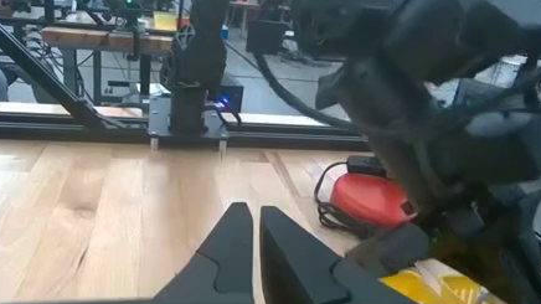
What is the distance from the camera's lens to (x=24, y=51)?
54.2cm

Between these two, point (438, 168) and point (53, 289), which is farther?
point (53, 289)

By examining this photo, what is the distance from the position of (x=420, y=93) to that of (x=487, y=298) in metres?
0.16

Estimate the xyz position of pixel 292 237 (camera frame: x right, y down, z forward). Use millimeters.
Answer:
(4, 18, 83)

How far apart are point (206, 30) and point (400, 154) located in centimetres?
35.3

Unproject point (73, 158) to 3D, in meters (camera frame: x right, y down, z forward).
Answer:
(-0.282, 0.009, 0.550)

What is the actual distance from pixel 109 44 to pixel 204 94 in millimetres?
1388

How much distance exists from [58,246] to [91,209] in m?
0.07

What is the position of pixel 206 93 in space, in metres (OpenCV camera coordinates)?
(-0.099, -0.089, 0.612)

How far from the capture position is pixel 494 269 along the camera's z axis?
0.899 ft

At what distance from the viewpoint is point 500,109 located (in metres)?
0.25

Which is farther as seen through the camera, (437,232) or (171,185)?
(171,185)

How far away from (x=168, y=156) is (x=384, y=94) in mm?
391

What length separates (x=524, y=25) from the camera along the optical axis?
0.24m

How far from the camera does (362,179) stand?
0.55 metres

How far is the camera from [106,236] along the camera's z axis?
39.1 cm

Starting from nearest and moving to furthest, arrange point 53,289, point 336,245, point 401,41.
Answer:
point 401,41, point 53,289, point 336,245

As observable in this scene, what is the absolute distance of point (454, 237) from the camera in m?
0.27

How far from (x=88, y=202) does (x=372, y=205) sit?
33.2 centimetres

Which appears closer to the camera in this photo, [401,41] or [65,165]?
[401,41]

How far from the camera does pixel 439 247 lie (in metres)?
0.28

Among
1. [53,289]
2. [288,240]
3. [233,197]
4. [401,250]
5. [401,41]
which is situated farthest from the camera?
[233,197]

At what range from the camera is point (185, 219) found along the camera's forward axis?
1.461ft
